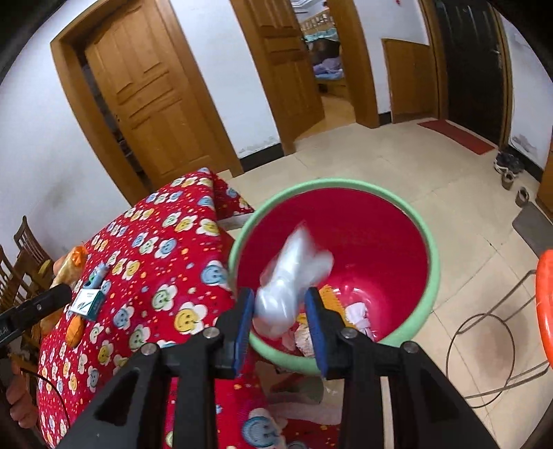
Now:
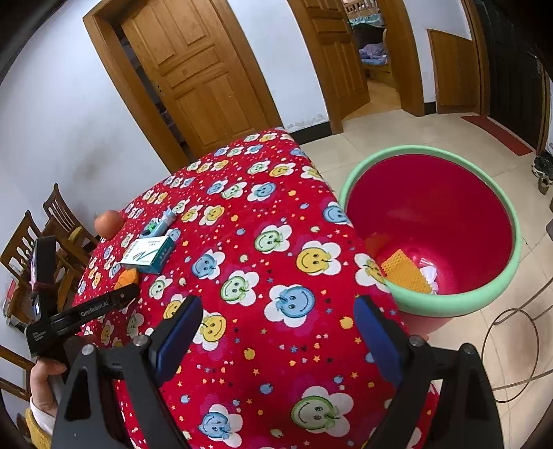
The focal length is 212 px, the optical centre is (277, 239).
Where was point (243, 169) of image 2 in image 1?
[160, 221]
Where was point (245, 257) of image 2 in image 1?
[145, 313]
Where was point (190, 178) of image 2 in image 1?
[125, 226]
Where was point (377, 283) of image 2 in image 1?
hidden
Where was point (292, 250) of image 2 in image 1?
[173, 310]
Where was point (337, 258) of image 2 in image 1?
[203, 320]
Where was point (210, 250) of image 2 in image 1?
[125, 305]
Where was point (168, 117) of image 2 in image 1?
[126, 146]
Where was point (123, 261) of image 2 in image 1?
[72, 308]
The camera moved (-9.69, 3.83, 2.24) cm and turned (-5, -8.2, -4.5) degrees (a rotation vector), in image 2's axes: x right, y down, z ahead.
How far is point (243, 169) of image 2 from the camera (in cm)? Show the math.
Match in image 1: (160, 221)
Lens distortion: too large to triangulate
Estimated depth: about 33.1 cm
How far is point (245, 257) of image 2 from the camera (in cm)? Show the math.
Match in image 1: (145, 313)
Lens distortion: too large to triangulate
Estimated depth: about 20.5 cm
